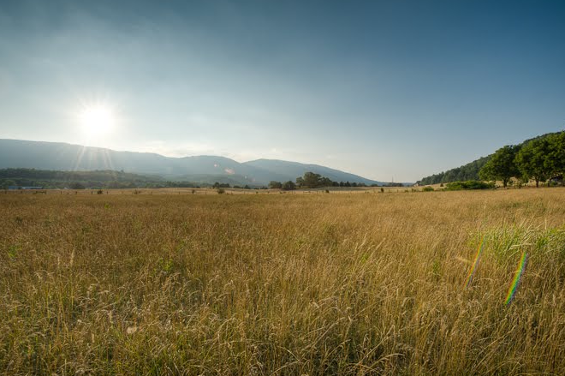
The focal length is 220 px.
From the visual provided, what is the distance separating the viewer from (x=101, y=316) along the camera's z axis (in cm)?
289

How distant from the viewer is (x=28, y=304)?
3.47 meters

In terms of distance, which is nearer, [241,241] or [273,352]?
[273,352]

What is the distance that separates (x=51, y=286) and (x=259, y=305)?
3.61 metres

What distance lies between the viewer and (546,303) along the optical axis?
2.98m

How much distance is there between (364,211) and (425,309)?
1069 centimetres

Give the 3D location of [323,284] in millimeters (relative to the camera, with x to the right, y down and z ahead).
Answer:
(678, 1632, 3669)

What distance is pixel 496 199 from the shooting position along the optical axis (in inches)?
742

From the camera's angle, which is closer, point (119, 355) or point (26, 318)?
point (119, 355)

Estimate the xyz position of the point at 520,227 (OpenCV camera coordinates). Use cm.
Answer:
(582, 98, 542)

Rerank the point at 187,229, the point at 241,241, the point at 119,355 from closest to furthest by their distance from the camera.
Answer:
the point at 119,355
the point at 241,241
the point at 187,229

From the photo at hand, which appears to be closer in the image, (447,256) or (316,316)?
(316,316)

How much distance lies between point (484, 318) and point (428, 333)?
85 cm

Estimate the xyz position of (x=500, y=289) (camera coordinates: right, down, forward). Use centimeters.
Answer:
(344, 161, 348)

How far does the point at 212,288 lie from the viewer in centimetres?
372

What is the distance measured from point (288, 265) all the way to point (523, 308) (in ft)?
11.6

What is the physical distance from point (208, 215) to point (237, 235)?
18.0ft

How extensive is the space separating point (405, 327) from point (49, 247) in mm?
8600

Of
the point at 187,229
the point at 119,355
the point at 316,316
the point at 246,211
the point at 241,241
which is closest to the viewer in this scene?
the point at 119,355

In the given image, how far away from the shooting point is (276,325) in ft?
8.70

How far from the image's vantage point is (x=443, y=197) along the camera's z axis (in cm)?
2599

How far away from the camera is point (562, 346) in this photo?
2321 millimetres

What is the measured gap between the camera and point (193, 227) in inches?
353
